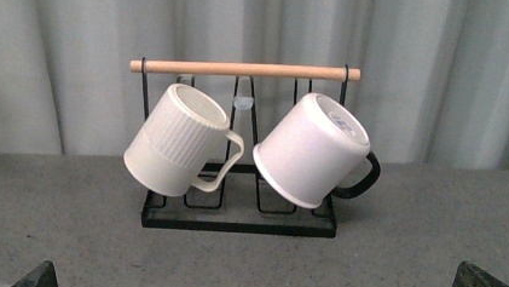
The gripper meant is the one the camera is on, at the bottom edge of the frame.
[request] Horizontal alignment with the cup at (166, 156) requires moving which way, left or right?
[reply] In the photo, the cup at (166, 156) is found to the left of the gripper.
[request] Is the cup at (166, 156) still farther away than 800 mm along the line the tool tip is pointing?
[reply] No.
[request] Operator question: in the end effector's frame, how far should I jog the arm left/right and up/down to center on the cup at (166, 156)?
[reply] In the gripper's frame, pointing the fingers straight at the cup at (166, 156) calls for a shift of 50 mm left and 168 mm down.
